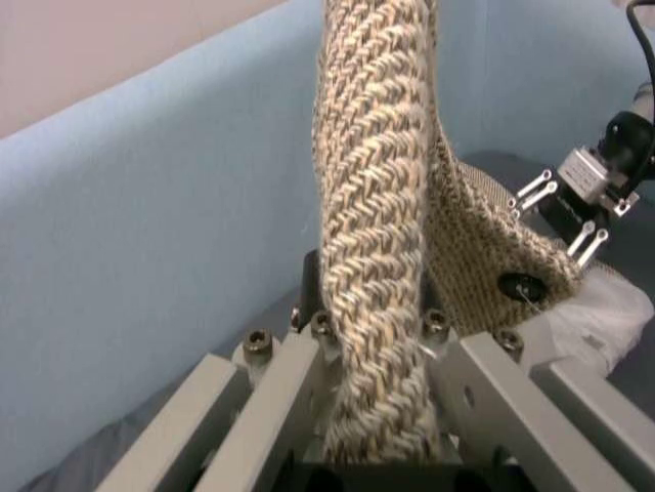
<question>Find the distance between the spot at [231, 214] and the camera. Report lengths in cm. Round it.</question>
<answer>Roughly 61 cm.</answer>
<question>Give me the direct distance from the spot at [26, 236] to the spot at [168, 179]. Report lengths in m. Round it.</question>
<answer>Roughly 0.19 m.</answer>
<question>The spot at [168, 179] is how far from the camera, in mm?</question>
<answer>Roughly 533 mm.</answer>
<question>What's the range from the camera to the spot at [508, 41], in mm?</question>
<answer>Roughly 739 mm.</answer>
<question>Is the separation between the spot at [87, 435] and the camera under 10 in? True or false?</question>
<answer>False.</answer>
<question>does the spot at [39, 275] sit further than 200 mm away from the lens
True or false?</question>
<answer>True.</answer>
